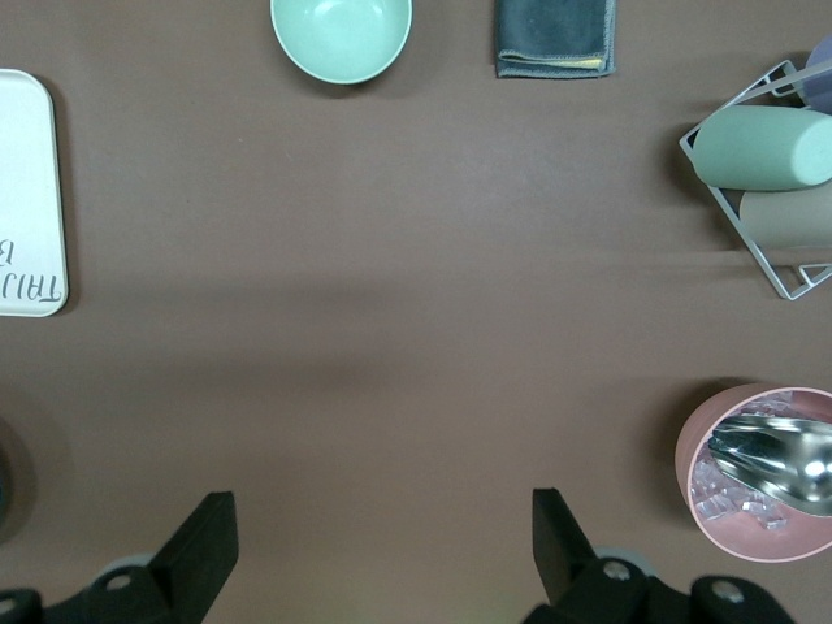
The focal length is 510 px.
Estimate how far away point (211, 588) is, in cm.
13.1
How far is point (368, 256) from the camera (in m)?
0.571
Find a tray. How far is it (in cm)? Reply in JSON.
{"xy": [33, 259], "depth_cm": 57.0}
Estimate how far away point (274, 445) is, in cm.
61.4
